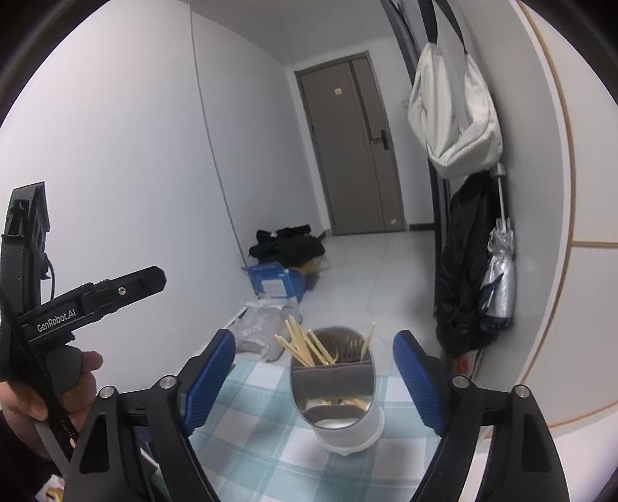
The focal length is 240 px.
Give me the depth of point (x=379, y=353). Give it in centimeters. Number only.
100.1

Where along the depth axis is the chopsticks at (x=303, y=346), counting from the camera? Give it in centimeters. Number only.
30.1

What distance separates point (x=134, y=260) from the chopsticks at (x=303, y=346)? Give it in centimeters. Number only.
93.9

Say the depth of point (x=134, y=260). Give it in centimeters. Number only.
81.9

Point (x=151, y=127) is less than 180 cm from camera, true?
Yes

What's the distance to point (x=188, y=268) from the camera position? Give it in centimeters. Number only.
109.4

